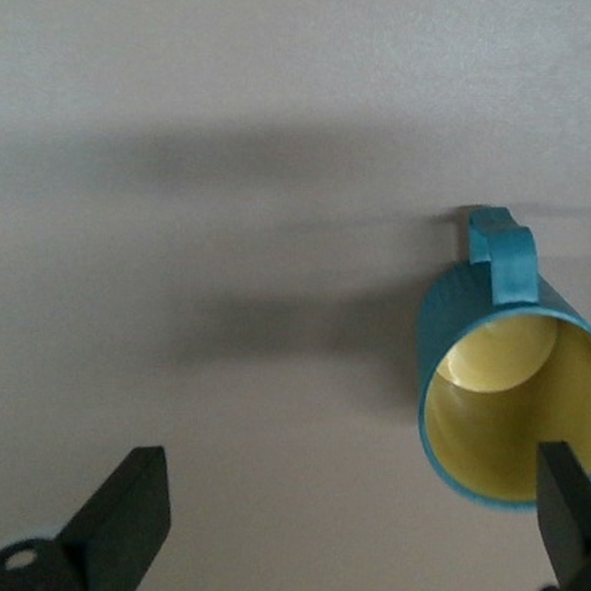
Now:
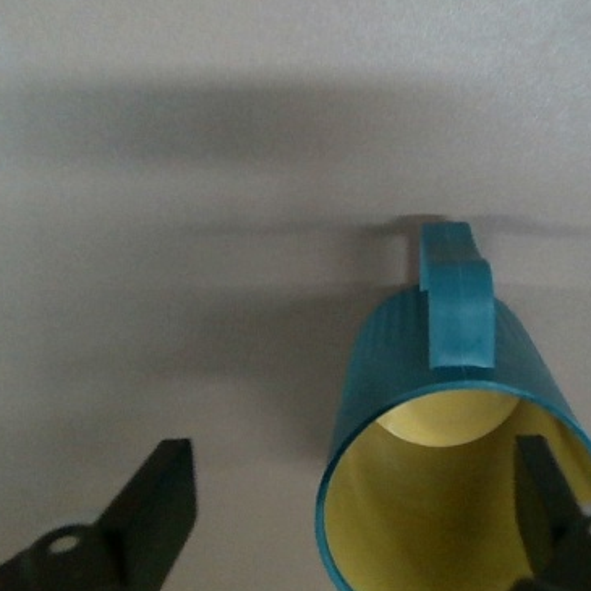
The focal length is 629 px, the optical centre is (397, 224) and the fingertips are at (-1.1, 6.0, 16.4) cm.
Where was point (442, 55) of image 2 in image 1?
[475, 82]
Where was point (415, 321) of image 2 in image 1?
[472, 282]
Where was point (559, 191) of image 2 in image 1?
[574, 180]
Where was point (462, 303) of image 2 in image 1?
[513, 257]
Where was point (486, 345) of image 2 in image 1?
[532, 286]
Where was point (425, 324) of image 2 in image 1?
[486, 277]
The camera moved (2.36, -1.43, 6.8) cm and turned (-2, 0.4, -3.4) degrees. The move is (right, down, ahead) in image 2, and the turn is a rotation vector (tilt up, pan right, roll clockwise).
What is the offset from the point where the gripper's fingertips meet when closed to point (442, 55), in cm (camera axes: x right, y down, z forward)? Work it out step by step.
In image 1: (475, 82)
Lens distortion: small
With the camera's turn undone = (475, 82) rotated by (2, -0.4, 3.4) degrees = (480, 64)
Parallax in x = 480 - 442 = 38 px
Pixels from centre = 480 - 397 = 83 px
Depth = (focal length * move right - pixels from centre * move ahead) / parallax = (629 * 2.36 - 83 * 6.8) / 38 = (1484.44 - 564.4) / 38 = 920.04 / 38 = 24.2 cm
Right of the camera = (x - centre x) * depth / focal length = (442 - 397) * 24.2 / 629 = 1.7 cm
Down from the camera = (y - centre y) * depth / focal length = (55 - 224) * 24.2 / 629 = -6.5 cm
Offset = (right, down, depth) - fingertips = (1.7, -6.5, 24.2) - (-1.1, 6.0, 16.4) = (2.8, -12.5, 7.8) cm
Between the fingers? no
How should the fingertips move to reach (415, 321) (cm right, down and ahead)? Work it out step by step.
In image 1: (472, 282)
Lens distortion: small
With the camera's turn undone = (472, 282) rotated by (2, -0.4, 3.4) degrees = (464, 264)
Parallax in y = 264 - 321 = -57 px
Pixels from centre = 264 - 224 = 40 px
Depth = (focal length * move down - pixels from centre * move ahead) / parallax = (629 * (-1.43) - 40 * 6.8) / (-57) = (-899.47 - 272) / (-57) = -1171.47 / (-57) = 20.6 cm
Right of the camera = (x - centre x) * depth / focal length = (415 - 397) * 20.6 / 629 = 0.6 cm
Down from the camera = (y - centre y) * depth / focal length = (321 - 224) * 20.6 / 629 = 3.2 cm
Offset = (right, down, depth) - fingertips = (0.6, 3.2, 20.6) - (-1.1, 6.0, 16.4) = (1.7, -2.8, 4.2) cm
Between the fingers? no
